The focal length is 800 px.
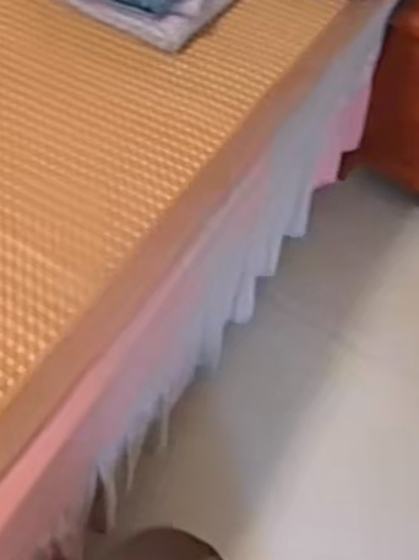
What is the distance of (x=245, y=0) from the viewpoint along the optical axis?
1320 mm

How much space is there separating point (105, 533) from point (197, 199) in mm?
501

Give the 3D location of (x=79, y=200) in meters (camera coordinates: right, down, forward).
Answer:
(-0.170, -0.104, 1.021)

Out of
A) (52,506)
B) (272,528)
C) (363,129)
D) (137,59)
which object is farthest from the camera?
(363,129)

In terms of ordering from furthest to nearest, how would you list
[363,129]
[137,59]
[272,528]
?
[363,129] > [272,528] > [137,59]

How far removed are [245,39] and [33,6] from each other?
353 millimetres

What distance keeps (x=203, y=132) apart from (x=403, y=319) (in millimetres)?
833

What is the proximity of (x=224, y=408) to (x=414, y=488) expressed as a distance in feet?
1.210

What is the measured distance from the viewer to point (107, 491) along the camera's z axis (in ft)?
3.667

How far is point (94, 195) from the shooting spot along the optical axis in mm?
1029

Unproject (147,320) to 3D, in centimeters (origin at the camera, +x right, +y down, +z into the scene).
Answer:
(-7.4, 4.7, 95.1)

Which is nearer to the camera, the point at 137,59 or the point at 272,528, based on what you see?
the point at 137,59

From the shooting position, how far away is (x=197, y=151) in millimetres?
1107

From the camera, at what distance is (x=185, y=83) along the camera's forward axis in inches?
46.63

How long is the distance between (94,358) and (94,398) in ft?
0.151

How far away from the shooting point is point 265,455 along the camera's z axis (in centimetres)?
159.0

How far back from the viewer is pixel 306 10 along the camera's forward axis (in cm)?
135.3

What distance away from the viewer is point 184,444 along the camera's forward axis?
1575 mm

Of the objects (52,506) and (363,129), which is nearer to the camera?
(52,506)

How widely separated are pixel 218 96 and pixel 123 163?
0.217 metres

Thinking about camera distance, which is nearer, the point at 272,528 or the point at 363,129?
the point at 272,528

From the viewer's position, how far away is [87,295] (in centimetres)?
94.0

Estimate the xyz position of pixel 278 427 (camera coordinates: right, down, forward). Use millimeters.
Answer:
(130, 281, 1617)
